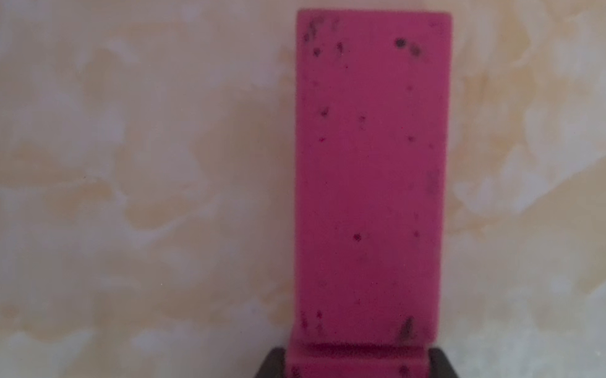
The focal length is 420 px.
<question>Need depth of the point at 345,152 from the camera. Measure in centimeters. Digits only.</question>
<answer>7.4</answer>
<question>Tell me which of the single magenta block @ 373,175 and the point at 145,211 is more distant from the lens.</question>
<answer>point at 145,211</answer>
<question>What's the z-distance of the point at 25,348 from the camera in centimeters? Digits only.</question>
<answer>10.9</answer>
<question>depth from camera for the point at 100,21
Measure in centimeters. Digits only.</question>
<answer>9.0</answer>
